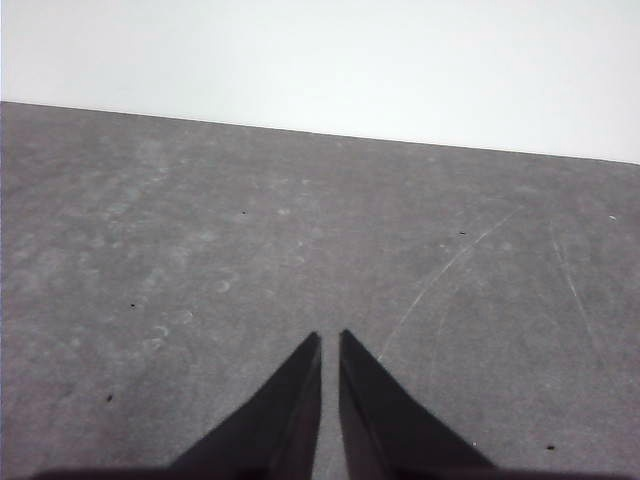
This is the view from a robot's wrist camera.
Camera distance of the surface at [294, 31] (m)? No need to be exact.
0.63 m.
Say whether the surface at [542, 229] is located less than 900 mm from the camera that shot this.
Yes.
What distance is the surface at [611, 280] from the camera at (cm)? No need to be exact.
42 cm.
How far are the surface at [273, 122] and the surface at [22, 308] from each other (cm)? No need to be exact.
47 cm.
